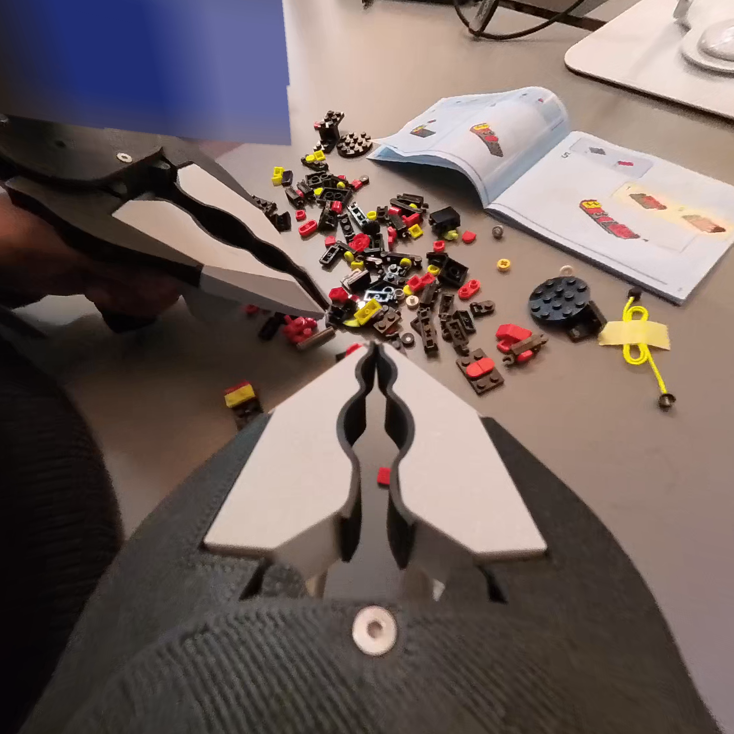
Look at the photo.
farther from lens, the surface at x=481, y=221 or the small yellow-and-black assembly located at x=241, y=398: surface at x=481, y=221
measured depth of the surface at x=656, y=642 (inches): 2.0
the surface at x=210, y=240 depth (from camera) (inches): 7.1
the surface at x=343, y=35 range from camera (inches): 17.5
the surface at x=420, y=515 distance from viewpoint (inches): 2.7
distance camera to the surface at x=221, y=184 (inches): 8.0
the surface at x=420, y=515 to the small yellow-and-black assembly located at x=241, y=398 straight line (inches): 6.5
